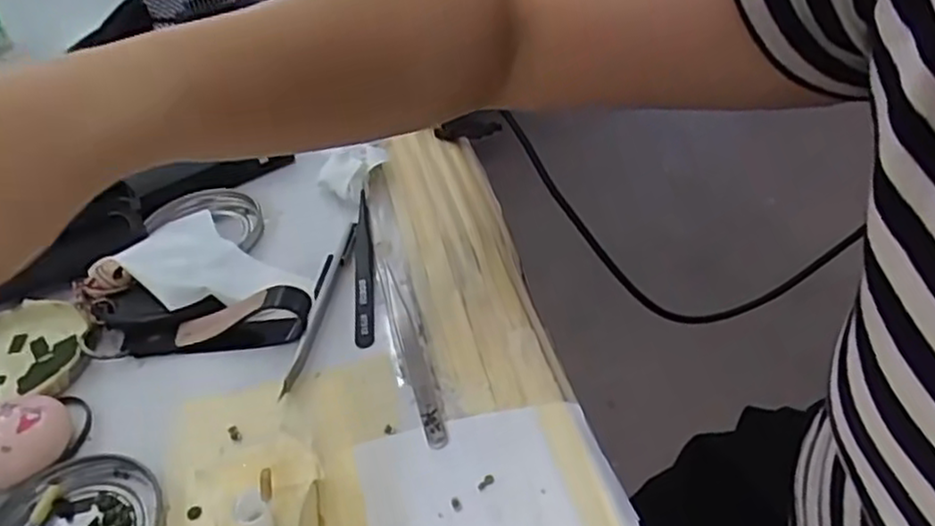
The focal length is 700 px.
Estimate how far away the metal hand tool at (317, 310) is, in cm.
39.8
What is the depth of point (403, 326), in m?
0.40
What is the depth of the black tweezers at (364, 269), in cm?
41.9
